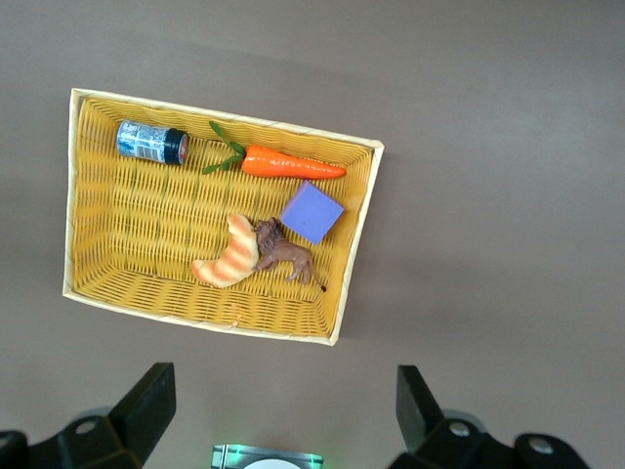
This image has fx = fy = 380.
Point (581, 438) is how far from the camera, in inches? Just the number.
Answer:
26.2
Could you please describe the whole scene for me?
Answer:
A rectangular woven basket with a pale rim sits on a plain grey surface, seen from above, with a handful of toy-like items and a small jar inside it. Two black gripper fingers reach in from the bottom corners, and part of a device shows between them. The rest of the surface is empty.
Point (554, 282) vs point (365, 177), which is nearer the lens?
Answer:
point (365, 177)
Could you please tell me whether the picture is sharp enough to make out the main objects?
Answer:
Yes, the main objects are reasonably clear under soft, even lighting.
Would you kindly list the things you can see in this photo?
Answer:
There is a woven basket holding a carrot, a small jar with a dark lid, a blue-purple block, a croissant-like item and a toy lion, with black gripper fingers and part of a device at the bottom edge.
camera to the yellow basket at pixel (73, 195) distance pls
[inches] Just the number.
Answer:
19.2
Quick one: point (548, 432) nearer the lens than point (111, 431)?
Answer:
No.
